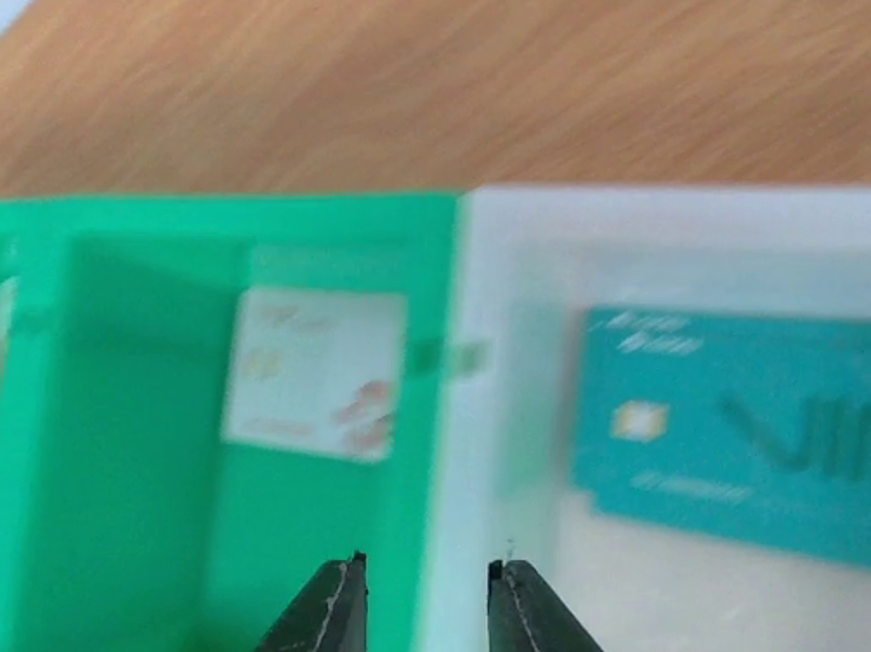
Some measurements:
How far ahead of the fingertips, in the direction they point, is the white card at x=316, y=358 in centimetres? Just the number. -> 13.4
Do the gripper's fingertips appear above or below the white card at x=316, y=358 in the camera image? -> below
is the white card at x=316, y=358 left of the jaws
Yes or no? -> yes
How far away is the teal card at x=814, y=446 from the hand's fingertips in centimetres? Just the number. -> 12.2
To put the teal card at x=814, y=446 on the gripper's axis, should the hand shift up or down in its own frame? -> down
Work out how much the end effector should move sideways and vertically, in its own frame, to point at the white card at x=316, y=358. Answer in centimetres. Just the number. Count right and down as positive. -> (-3.7, 2.9)
